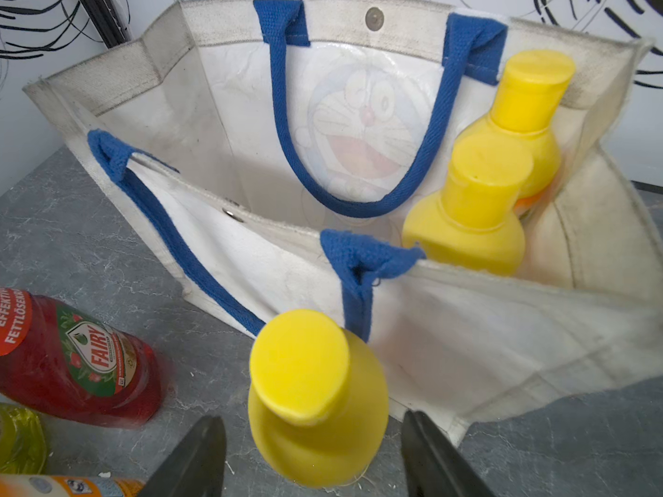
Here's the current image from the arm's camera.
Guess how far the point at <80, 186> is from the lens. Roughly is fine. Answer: That's 50 centimeters.
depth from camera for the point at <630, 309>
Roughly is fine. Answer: Looks like 9 centimeters.
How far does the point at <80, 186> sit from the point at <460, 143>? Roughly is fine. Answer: About 60 centimeters.
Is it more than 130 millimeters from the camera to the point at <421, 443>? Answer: no
